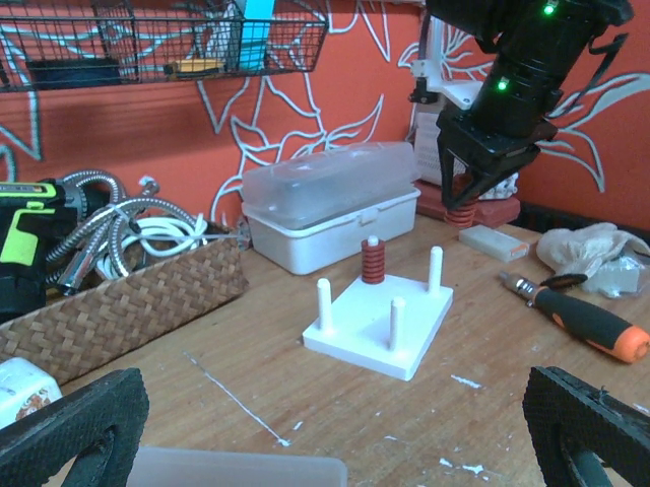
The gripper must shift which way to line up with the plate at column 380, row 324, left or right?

right

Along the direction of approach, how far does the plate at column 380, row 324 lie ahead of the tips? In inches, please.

11.0 inches

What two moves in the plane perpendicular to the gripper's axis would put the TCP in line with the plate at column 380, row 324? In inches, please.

right: 1.9 inches; down: 7.4 inches

